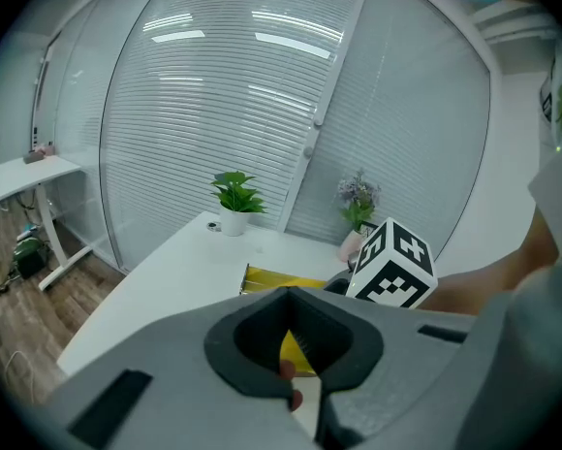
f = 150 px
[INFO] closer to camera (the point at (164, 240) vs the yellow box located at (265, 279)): yellow box located at (265, 279)
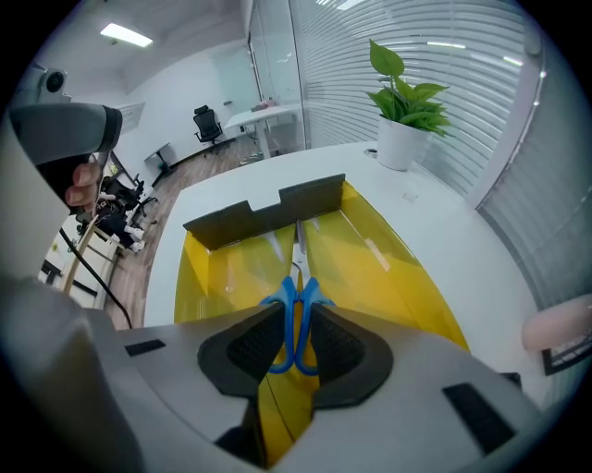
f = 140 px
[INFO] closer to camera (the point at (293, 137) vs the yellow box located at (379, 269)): yellow box located at (379, 269)
